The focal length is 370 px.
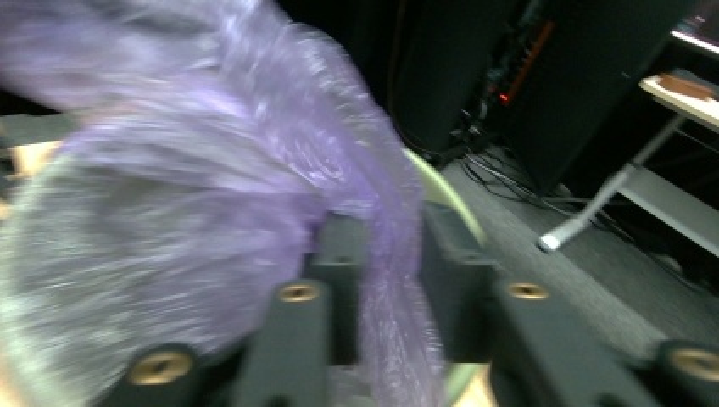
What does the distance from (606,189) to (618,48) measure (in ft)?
2.006

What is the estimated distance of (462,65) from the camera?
4.850 ft

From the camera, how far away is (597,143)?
1.671 meters

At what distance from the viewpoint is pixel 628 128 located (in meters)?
1.559

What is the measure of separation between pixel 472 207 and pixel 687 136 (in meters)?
0.875

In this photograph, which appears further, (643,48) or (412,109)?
(412,109)

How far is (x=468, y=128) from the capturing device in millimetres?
1843

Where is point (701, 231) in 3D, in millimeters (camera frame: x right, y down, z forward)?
(1391, 113, 1487)

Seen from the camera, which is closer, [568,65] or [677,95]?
[677,95]

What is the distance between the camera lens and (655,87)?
1122mm

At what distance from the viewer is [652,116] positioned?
1483 millimetres

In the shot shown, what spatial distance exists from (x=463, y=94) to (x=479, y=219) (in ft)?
1.795

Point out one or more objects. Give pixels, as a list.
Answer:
- bag (385,229)

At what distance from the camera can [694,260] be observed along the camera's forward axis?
1.699 meters

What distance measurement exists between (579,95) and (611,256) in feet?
2.491

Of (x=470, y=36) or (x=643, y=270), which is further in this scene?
(x=643, y=270)

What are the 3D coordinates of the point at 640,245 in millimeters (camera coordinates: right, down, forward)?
(1372, 202, 1783)

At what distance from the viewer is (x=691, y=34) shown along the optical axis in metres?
1.279
